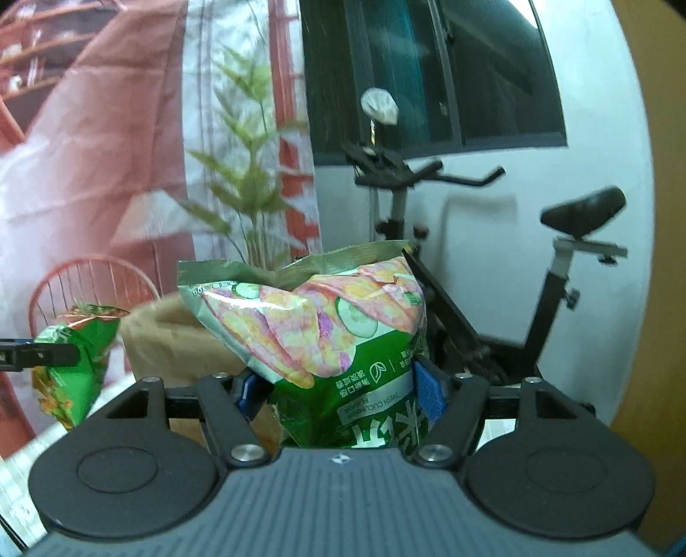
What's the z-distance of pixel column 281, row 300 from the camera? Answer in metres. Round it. About 0.11 metres.
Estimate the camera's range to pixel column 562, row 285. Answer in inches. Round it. About 26 inches.
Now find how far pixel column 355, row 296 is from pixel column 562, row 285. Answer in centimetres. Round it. About 77 centimetres.
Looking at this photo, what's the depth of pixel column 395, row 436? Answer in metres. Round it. About 0.11 metres.
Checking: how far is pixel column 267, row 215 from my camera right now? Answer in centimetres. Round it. About 89 centimetres.
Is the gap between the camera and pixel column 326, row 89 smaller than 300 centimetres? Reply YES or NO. YES.
